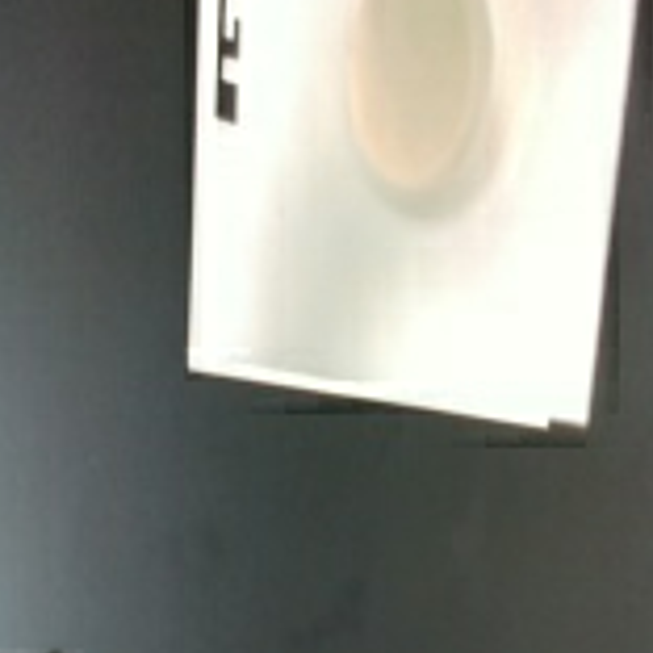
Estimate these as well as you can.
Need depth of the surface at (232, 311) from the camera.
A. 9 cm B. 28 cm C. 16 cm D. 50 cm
C
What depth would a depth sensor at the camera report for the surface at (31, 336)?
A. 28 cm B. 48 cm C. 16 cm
C
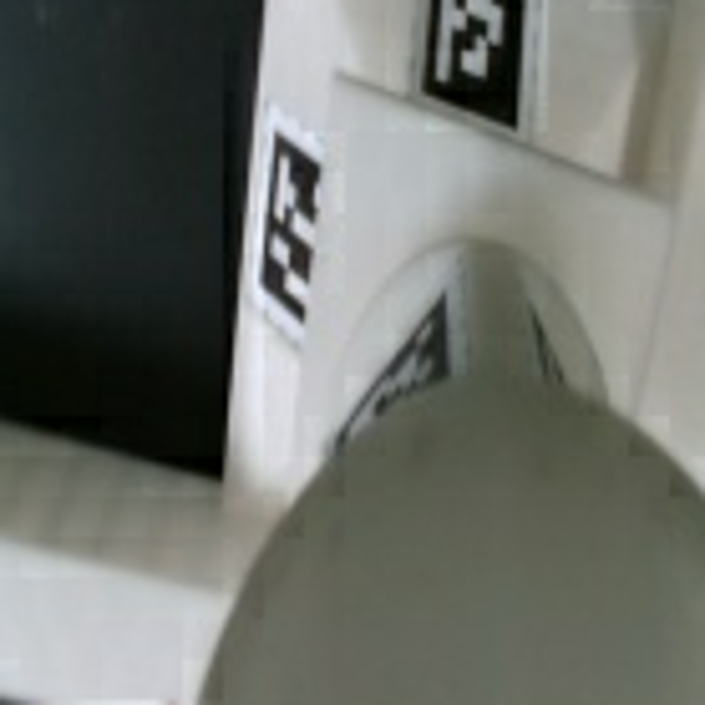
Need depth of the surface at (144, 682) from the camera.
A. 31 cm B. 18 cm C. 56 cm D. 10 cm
B
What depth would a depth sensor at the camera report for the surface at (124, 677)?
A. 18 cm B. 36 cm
A
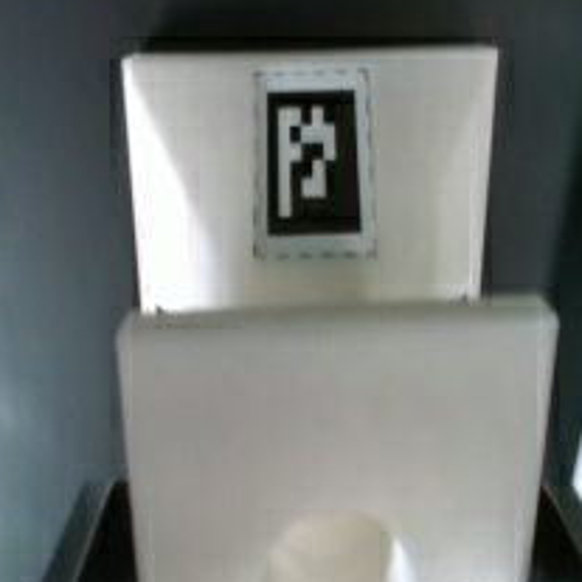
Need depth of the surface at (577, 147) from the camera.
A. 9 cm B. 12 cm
B
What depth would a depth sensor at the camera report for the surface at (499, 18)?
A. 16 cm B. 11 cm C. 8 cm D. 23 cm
B
